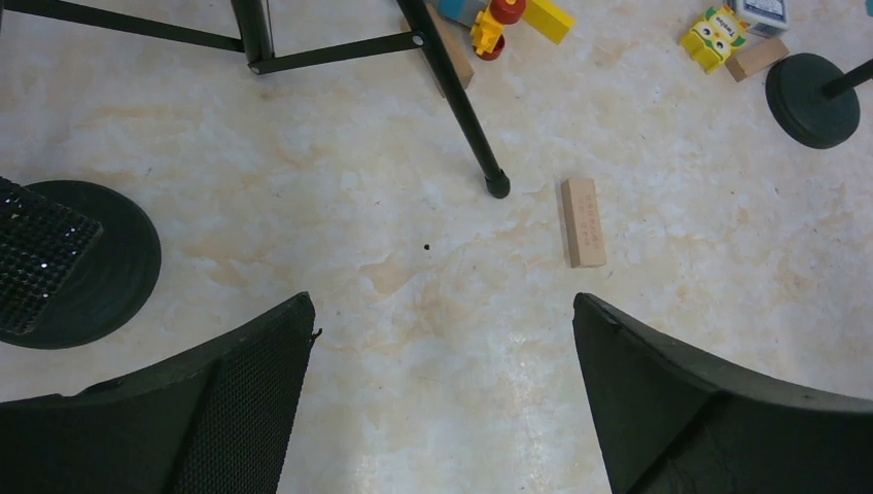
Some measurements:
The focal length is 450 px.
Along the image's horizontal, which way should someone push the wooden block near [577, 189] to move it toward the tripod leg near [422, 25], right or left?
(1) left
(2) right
1
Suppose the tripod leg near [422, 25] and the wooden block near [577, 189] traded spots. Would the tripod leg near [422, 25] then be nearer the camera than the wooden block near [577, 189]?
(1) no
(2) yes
1
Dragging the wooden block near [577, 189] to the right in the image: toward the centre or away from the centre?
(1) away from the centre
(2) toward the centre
1
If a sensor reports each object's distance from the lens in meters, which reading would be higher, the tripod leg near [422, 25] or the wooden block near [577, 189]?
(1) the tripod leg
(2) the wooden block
2
